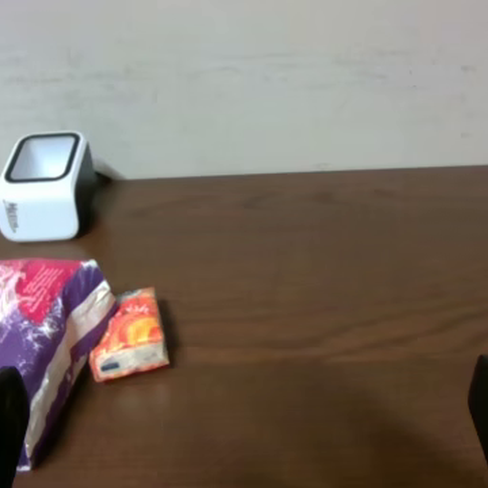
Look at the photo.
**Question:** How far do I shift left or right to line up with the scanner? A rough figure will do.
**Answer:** Left: 0.21 meters

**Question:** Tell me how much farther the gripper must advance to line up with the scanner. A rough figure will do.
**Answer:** Approx. 0.36 meters

